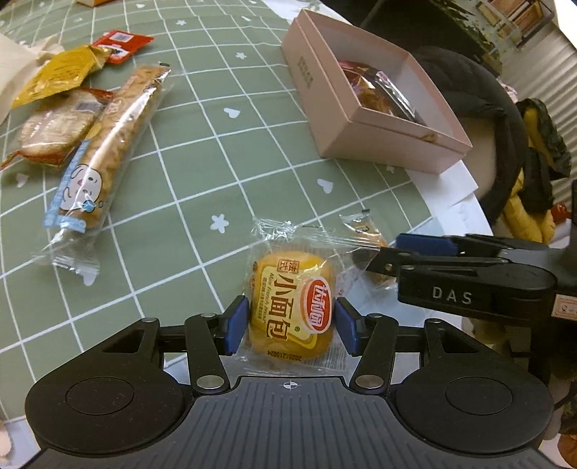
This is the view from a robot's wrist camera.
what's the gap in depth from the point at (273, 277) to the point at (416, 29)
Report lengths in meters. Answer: 1.307 meters.
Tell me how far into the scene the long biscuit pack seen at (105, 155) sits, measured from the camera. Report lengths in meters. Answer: 0.140 meters.
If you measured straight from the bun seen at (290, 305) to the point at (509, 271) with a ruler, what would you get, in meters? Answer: 0.124 meters.
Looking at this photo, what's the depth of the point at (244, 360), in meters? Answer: 0.148 meters.
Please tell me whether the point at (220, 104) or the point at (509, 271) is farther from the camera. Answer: The point at (220, 104).
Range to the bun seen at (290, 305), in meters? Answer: 0.132 meters.
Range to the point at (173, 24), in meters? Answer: 0.250 meters.
